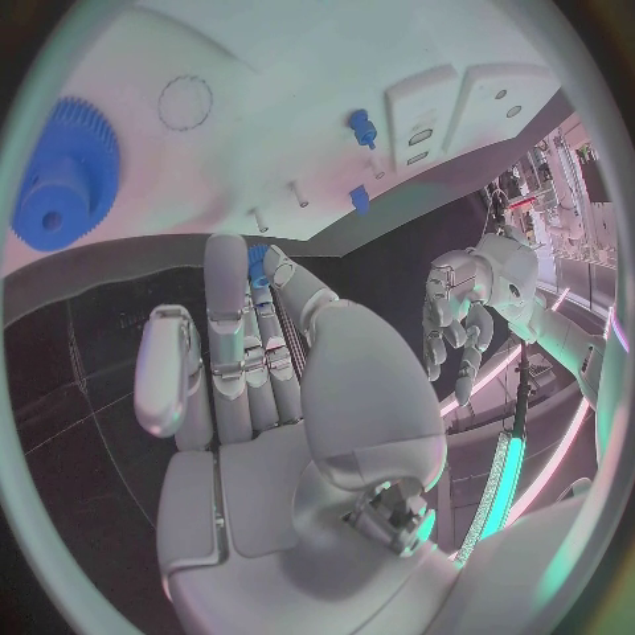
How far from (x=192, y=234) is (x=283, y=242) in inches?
6.69

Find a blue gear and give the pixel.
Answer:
(64, 176)

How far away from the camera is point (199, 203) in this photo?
11.1 cm

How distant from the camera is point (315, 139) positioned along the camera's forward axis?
107mm

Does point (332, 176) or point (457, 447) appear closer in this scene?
point (332, 176)

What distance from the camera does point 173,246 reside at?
0.139 m

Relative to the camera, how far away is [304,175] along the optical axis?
146 millimetres

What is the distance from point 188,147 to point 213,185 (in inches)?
1.51

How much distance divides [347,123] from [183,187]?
0.394 ft

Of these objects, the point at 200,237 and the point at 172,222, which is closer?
the point at 172,222

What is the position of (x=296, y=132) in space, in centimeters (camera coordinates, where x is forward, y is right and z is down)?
(9.5, -0.9, -9.8)

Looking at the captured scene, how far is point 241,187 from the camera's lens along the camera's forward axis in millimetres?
122

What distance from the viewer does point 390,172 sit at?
0.631 ft

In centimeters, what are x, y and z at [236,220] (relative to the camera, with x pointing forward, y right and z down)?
(16.2, -7.6, -7.8)

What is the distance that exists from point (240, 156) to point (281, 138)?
0.094 feet

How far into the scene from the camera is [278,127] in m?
0.085

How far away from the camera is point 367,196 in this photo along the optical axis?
0.213m

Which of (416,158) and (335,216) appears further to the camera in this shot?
(335,216)
